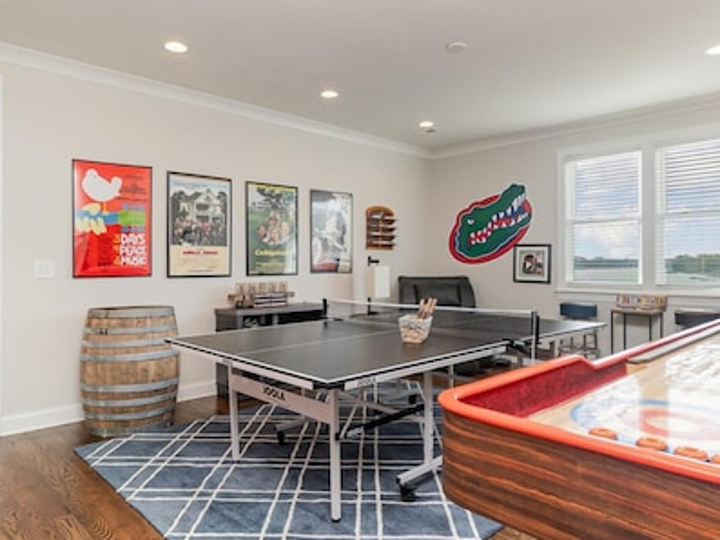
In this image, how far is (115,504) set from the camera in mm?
2500

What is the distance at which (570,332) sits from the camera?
3177 mm

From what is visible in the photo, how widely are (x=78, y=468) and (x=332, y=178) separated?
372 centimetres

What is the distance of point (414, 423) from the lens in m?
3.82

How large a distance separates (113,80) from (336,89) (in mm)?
1800

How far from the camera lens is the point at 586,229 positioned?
5.58m

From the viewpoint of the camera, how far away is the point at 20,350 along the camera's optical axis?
3.59m

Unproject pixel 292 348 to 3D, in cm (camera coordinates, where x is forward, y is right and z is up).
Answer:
(273, -36, -42)

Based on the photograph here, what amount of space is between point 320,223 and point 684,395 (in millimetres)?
4461

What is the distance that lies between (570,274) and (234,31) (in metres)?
4.27

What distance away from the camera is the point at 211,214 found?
4.59 meters

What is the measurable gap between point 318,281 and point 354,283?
0.56 m

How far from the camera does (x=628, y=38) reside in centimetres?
341

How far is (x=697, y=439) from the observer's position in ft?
3.27

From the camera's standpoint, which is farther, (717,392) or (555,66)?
(555,66)

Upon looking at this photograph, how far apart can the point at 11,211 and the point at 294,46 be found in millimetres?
2300

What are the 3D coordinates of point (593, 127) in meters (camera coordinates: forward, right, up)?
(5.44, 2.50, 1.53)

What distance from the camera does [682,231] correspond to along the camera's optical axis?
496cm

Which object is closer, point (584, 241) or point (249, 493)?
point (249, 493)

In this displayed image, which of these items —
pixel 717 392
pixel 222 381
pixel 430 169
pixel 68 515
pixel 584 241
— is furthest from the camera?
pixel 430 169

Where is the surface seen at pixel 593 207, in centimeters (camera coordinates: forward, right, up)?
(553, 254, 69)

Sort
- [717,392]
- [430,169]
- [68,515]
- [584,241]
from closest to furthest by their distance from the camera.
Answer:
[717,392] → [68,515] → [584,241] → [430,169]
